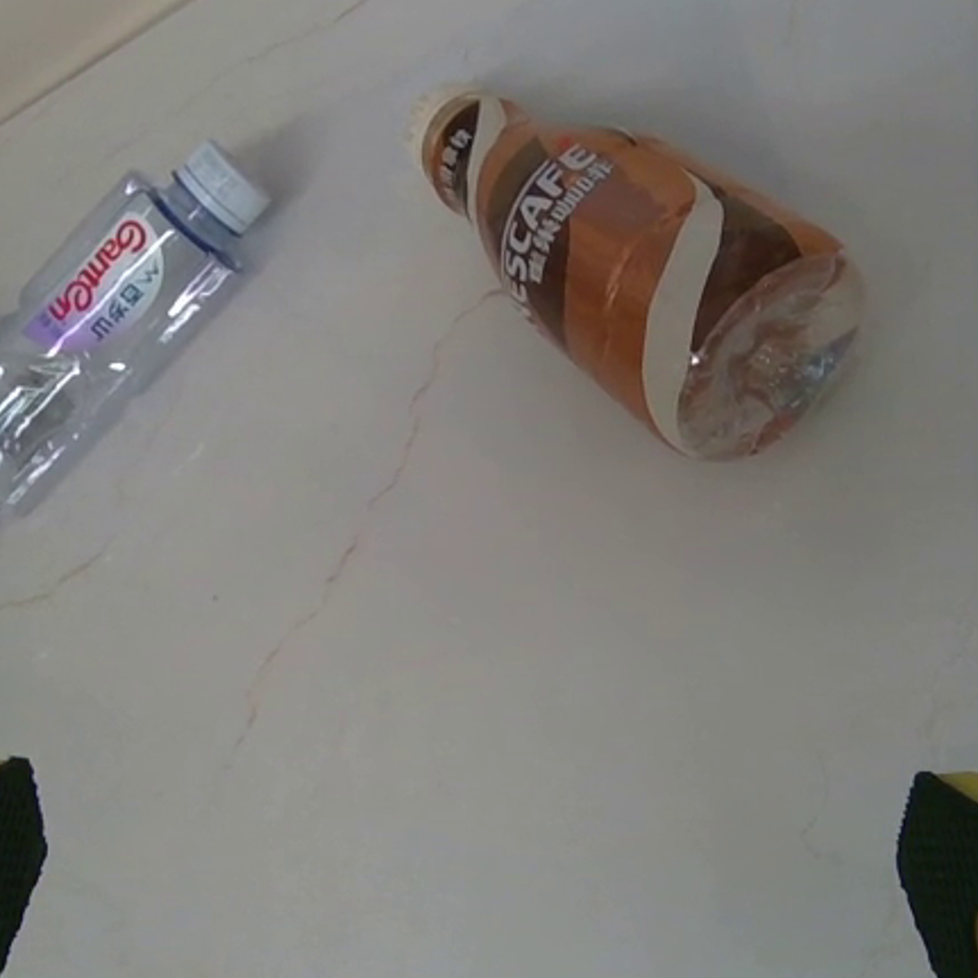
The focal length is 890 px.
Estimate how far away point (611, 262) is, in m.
0.20
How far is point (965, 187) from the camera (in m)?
0.23
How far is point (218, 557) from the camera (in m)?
0.32
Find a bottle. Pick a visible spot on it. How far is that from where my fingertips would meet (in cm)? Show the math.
Where the fingertips would meet: pixel (473, 811), depth ≈ 9.4 cm
Bottle: pixel (704, 305), depth ≈ 18.6 cm
Forward = object depth − fingertip depth = 18.6 − 9.4 = 9.2 cm
Right of the fingertips ≈ 4.9 cm
Down from the fingertips ≈ -7.3 cm
Straight-line distance = √(forward² + right² + down²) = √(9.2² + 4.9² + (-7.3)²) = 12.7 cm
